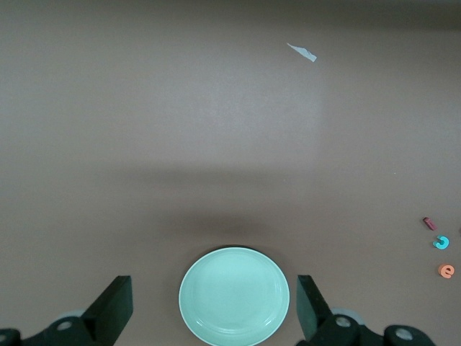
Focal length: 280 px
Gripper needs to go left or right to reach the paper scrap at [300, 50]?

right

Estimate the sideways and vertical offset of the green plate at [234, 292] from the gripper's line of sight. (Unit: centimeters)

right 1.3 cm and down 18.3 cm

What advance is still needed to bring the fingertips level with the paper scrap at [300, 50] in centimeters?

about 32.3 cm

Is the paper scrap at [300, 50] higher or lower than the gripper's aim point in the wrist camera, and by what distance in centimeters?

up 24.5 cm

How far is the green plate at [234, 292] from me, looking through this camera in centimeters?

about 51.7 cm

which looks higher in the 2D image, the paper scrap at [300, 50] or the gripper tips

the paper scrap at [300, 50]

